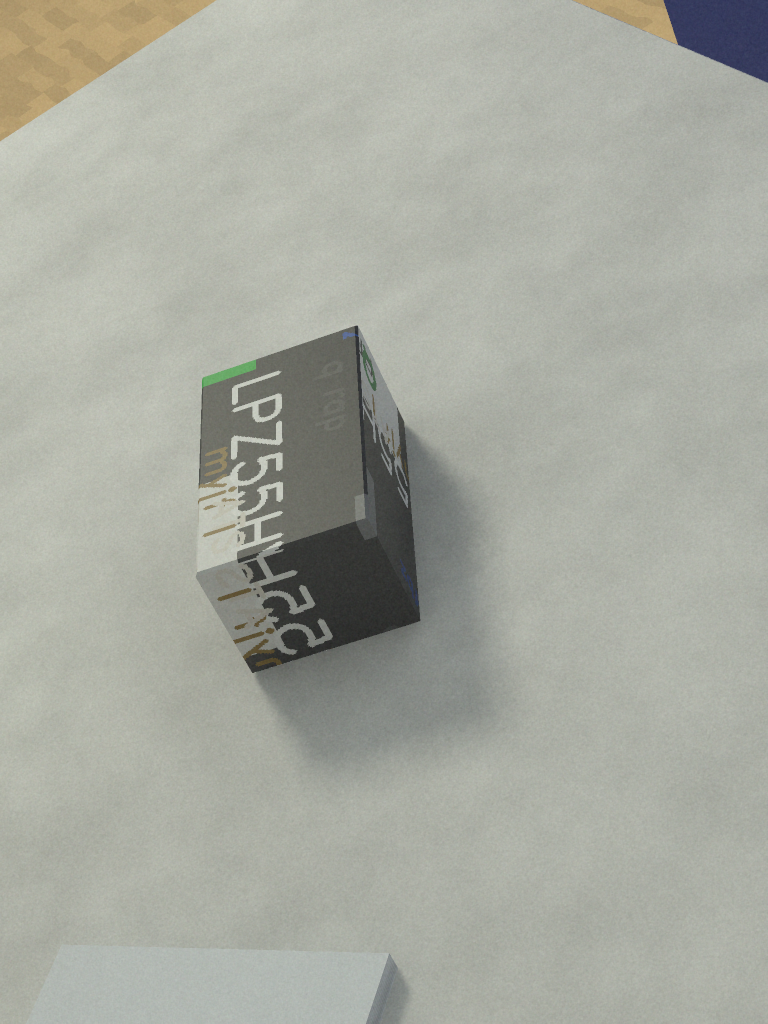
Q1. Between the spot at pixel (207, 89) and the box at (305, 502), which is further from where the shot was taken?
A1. spot at pixel (207, 89)

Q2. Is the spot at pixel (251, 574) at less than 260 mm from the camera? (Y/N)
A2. N

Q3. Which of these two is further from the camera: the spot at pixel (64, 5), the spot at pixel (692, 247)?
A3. spot at pixel (64, 5)

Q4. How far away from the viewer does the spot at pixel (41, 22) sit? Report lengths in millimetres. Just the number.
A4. 3302

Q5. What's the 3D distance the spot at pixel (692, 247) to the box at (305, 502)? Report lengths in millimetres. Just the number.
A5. 165

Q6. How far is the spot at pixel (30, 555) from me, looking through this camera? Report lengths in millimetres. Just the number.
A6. 695

